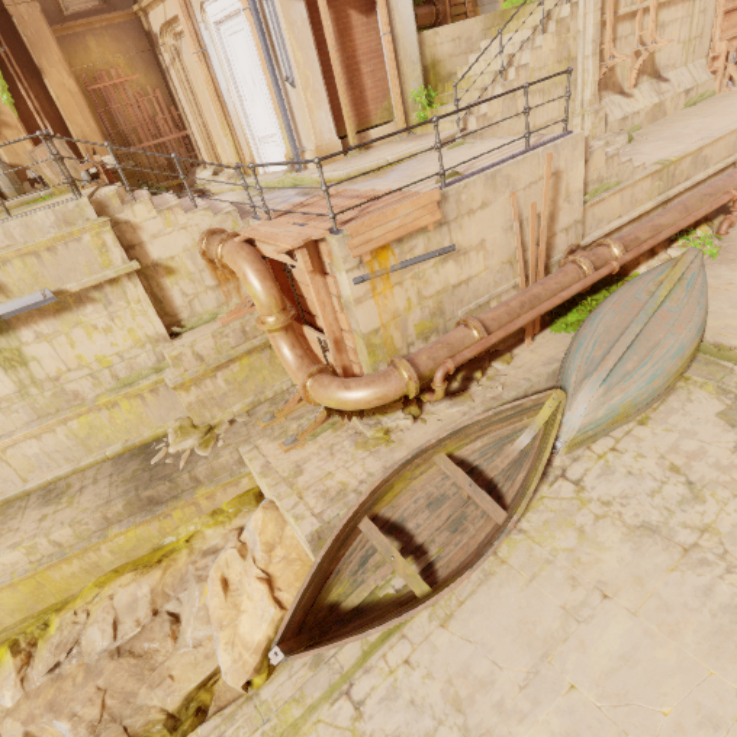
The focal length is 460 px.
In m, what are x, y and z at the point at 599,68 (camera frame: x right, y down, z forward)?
(6.08, -7.82, 13.02)

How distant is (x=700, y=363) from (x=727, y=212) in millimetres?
6008

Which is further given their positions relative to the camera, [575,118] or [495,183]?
[575,118]

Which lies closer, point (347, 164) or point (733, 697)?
point (733, 697)

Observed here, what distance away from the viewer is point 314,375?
7723 mm

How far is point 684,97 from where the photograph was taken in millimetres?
14770

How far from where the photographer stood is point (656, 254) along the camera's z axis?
10.7 m

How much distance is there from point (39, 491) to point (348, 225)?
799 cm

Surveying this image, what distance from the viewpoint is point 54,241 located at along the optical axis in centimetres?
792

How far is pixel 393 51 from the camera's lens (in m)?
12.1

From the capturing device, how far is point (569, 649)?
17.6ft

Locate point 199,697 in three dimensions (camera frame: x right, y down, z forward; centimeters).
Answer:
(-278, 540, 716)

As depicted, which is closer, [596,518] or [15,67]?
[596,518]

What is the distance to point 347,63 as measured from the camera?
11904 mm

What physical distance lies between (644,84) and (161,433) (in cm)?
1613

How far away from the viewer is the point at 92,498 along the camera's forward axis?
27.4 feet

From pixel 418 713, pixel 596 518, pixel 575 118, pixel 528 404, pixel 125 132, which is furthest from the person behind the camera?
pixel 125 132

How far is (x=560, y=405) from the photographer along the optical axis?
23.2ft

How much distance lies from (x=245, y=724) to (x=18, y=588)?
16.3 feet

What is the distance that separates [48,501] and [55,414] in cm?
167

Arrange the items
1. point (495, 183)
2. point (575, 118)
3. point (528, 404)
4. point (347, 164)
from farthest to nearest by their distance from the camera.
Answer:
point (575, 118) > point (347, 164) > point (495, 183) > point (528, 404)

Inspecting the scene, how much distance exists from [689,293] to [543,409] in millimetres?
3397

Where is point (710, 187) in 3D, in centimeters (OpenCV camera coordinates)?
(752, -393, 1076)
